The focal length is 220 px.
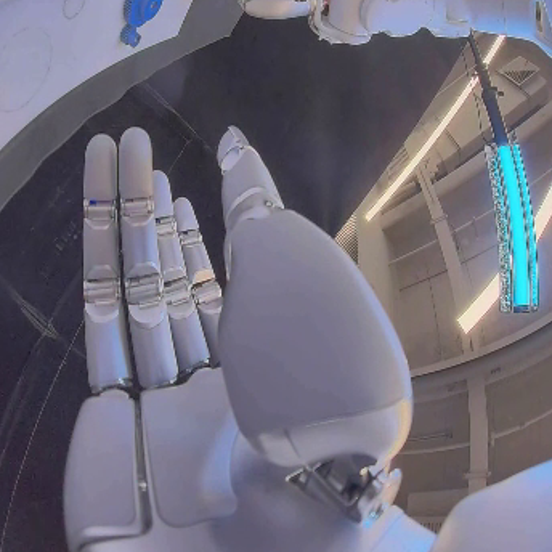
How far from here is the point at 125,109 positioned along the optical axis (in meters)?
0.604

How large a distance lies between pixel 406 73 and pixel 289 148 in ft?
2.345

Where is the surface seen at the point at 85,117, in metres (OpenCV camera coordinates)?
(-0.260, -0.166, 0.189)

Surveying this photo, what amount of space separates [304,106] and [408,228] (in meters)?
2.517

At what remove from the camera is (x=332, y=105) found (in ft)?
2.810

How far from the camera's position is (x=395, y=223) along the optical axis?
9.331 ft

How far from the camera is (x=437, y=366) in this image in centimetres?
131.2

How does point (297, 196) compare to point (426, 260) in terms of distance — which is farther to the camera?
point (426, 260)

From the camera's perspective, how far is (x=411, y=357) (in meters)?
2.069

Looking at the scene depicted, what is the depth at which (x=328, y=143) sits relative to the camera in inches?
38.31

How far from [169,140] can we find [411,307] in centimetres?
267.6

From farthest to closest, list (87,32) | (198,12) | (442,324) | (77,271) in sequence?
(442,324) → (77,271) → (198,12) → (87,32)

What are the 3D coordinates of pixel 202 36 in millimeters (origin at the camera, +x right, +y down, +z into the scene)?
(-178, -487, 390)

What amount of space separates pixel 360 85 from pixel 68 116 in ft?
3.558

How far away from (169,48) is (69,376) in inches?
34.61

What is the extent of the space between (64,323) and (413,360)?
2.709 metres

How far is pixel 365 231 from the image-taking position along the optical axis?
227.1 centimetres

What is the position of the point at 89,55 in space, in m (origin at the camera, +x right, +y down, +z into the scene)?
(-0.199, -0.184, 0.124)

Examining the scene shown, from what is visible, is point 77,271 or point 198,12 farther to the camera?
point 77,271

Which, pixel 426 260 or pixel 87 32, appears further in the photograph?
pixel 426 260

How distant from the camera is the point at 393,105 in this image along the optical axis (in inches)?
35.19

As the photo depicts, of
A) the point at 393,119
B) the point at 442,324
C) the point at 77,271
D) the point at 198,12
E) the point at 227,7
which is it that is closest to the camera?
the point at 198,12

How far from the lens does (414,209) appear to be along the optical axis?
105.16 inches
